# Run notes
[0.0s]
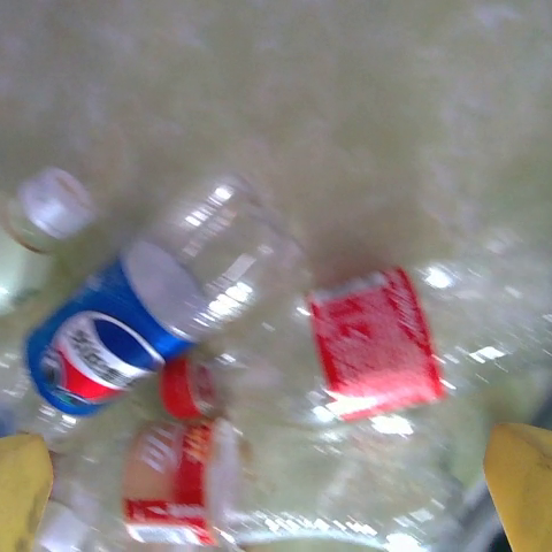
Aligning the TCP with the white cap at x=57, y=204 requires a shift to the left.
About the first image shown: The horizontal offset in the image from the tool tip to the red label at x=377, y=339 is 5 cm right.
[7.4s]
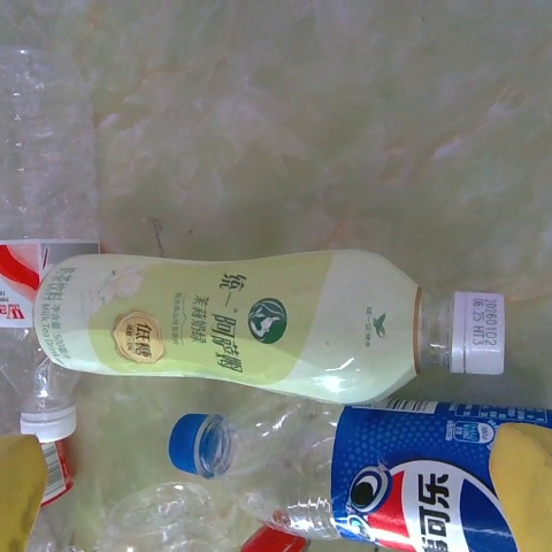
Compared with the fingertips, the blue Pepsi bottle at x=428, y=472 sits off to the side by 6 cm right.
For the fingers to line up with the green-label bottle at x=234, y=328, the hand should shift 1 cm left.
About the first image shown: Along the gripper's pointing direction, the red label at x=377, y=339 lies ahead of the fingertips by 9 cm.
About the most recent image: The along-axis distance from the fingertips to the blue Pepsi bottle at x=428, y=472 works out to 4 cm.
